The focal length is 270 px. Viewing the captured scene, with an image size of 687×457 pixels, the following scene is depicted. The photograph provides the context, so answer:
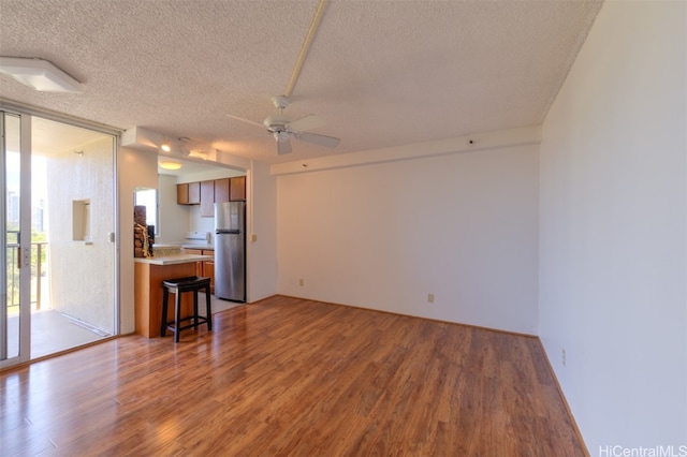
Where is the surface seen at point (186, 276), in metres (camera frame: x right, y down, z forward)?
(-2.13, 0.65, 3.62)

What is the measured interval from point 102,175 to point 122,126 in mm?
754

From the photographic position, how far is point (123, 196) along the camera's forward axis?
3.29 meters

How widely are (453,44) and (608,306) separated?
1731 mm

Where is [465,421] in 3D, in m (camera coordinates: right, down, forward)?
(0.85, 1.34, 1.87)

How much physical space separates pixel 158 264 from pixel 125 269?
1.46 feet

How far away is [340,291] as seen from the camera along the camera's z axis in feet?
15.0

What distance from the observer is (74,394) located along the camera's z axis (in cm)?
211

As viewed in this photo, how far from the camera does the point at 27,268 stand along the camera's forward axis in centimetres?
263

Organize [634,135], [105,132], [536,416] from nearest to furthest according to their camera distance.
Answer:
[634,135] < [536,416] < [105,132]

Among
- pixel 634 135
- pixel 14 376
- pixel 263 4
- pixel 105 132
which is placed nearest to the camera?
pixel 634 135

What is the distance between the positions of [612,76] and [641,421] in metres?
1.56

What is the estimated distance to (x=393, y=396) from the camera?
7.01 feet

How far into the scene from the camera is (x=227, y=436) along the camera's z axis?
1712 millimetres

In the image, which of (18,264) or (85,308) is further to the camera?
(85,308)

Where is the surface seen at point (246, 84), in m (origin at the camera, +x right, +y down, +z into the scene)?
(-0.78, -1.16, 2.16)

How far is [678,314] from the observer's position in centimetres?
88

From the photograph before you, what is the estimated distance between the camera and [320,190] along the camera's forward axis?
15.5 feet

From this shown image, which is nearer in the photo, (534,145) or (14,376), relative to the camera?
(14,376)

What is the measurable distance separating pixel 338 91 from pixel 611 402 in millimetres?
2636

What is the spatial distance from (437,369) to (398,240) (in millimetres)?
1918

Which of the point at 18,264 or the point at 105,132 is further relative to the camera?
the point at 105,132

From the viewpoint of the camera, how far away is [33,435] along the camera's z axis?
1709 mm
